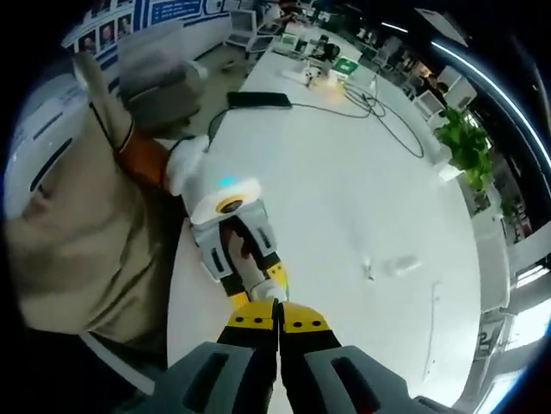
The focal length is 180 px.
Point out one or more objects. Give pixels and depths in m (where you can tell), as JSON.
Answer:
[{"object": "white table", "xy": [362, 198], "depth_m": 0.360}, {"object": "potted plant", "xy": [469, 147]}]

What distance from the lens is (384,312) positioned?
267 mm

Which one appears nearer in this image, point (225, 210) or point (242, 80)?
point (225, 210)

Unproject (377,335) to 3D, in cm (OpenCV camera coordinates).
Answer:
(17.1, 22.4, 24.4)

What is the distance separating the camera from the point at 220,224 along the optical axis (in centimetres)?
19.4

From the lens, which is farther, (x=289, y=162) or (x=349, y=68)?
(x=349, y=68)

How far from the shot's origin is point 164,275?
0.728 ft

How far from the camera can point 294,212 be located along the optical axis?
297 millimetres

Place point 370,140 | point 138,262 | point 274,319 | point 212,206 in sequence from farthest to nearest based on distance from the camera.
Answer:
point 370,140 > point 138,262 > point 212,206 > point 274,319

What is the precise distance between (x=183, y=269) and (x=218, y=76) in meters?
2.315

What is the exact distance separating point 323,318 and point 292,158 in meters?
0.311

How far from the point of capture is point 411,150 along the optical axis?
0.575 m

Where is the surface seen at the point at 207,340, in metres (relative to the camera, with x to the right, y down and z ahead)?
(-0.098, 0.165, 0.180)

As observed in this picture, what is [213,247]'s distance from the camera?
7.15 inches

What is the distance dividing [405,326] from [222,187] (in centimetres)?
42.2

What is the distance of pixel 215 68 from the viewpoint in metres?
1.720

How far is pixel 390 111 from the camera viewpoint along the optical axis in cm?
69.8

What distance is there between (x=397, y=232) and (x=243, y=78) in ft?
7.451
